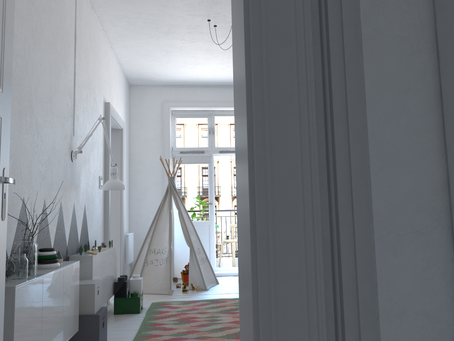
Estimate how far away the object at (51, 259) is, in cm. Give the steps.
Endpoints: (37, 259), (63, 259)
Physical size ≈ 15.0 cm
Size in pixels = 63 − 37 = 26 px
Focal length ≈ 390 px
Distance from the camera = focal length × physical size ÷ size in pixels = 390 × 15.0 ÷ 26 = 225.0 cm
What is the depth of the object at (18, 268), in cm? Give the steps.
Endpoints: (16, 254), (16, 279)
Physical size ≈ 11.9 cm
Size in pixels = 279 − 254 = 25 px
Distance from the camera = focal length × physical size ÷ size in pixels = 390 × 11.9 ÷ 25 = 185.6 cm
